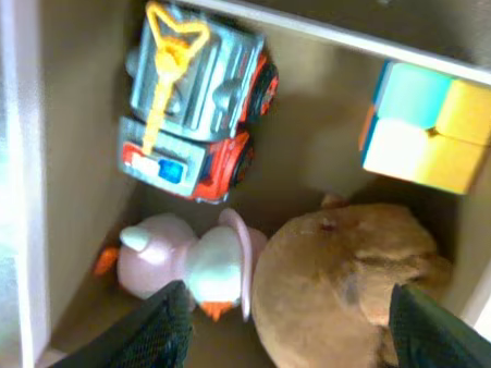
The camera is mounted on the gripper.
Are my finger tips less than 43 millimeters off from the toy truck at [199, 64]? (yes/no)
no
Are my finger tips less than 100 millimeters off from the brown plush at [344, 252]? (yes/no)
yes
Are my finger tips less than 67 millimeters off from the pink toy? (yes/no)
no
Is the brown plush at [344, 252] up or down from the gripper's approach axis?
down
